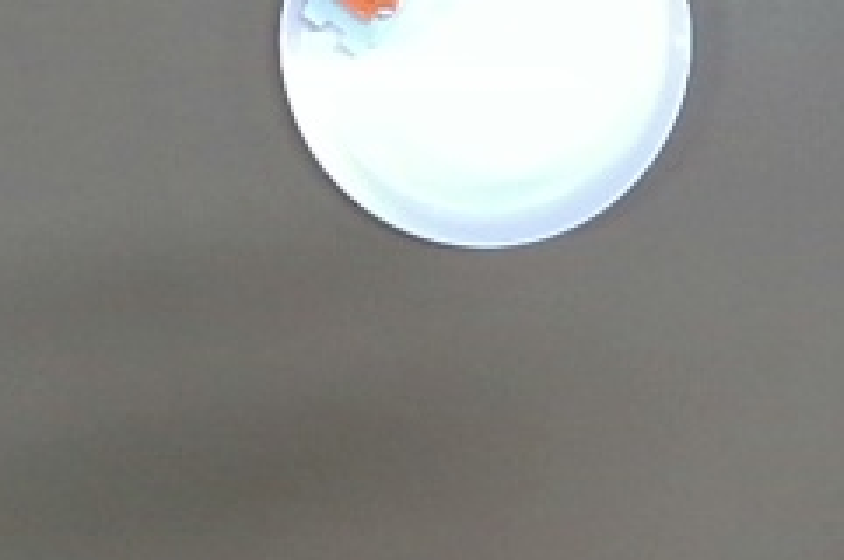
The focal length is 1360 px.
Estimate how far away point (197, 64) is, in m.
0.630
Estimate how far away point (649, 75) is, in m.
0.622
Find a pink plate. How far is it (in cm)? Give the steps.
Pixel: (520, 110)
Edge pixels: (278, 40), (691, 40)
Size in pixels = 691 - 278 = 413 px
Real size: about 18.7 cm
Distance = focal length * real size / size in pixels = 1360 * 18.7 / 413 = 61.6 cm
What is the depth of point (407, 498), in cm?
65.3
